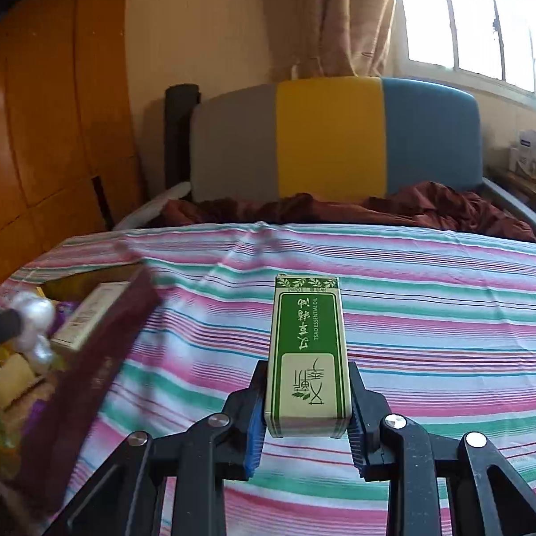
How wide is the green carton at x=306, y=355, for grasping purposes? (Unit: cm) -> Roughly 3.0 cm.
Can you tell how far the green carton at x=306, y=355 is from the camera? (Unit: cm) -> Roughly 10.2 cm.
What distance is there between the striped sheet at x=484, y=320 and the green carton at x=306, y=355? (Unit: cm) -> Roughly 23.9 cm.
